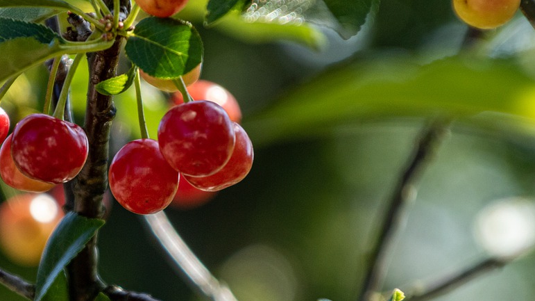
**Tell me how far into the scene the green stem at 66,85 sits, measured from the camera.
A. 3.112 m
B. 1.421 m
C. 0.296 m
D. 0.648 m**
C

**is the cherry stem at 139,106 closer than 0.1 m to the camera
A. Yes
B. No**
B

